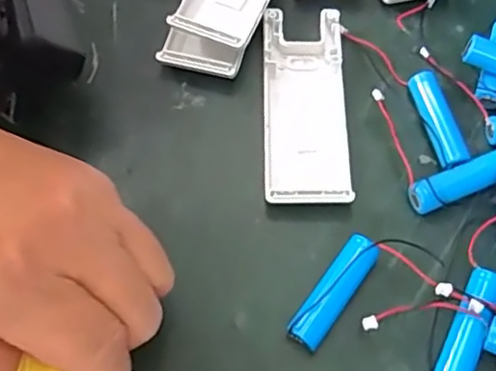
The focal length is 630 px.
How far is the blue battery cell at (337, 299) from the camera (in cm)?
26.6
